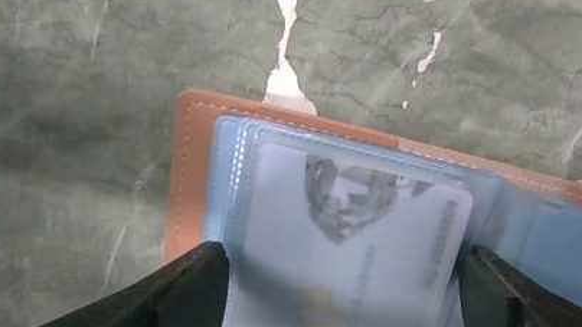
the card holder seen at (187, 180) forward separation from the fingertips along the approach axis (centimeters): 2.2
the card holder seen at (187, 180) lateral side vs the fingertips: left
